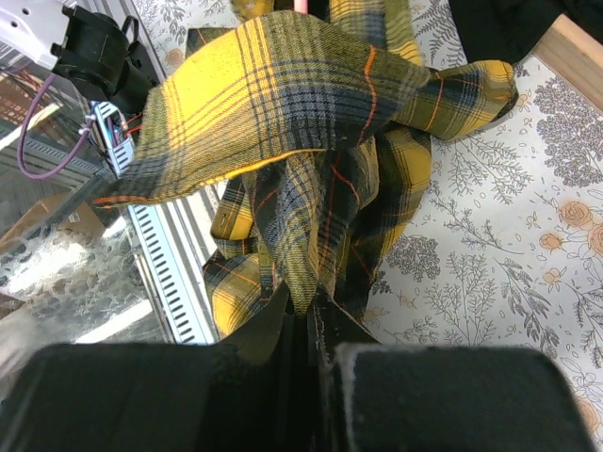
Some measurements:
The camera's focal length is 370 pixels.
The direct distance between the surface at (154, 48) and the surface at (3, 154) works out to 318 mm.
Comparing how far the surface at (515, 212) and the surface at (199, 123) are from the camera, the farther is the surface at (515, 212).
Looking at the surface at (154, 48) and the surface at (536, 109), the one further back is the surface at (154, 48).
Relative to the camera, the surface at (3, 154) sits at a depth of 616 mm.
